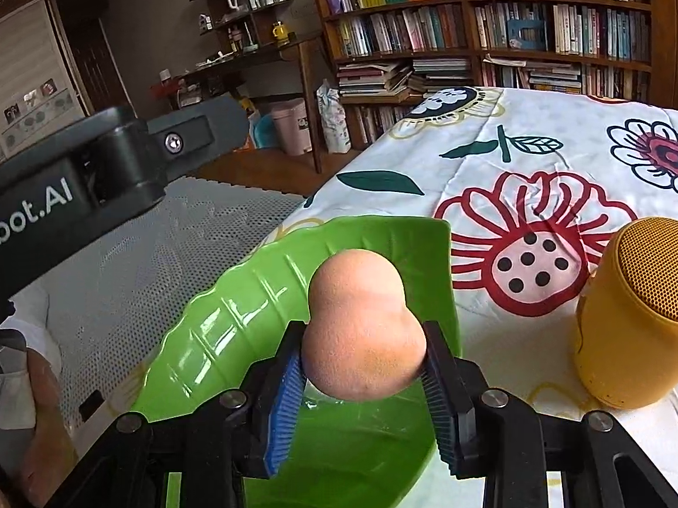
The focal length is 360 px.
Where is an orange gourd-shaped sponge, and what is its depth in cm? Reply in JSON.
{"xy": [362, 343], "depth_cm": 9.7}
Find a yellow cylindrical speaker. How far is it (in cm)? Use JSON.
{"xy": [655, 306], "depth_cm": 10.1}
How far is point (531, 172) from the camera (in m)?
0.309
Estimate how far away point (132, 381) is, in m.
0.231
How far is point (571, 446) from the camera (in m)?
0.063
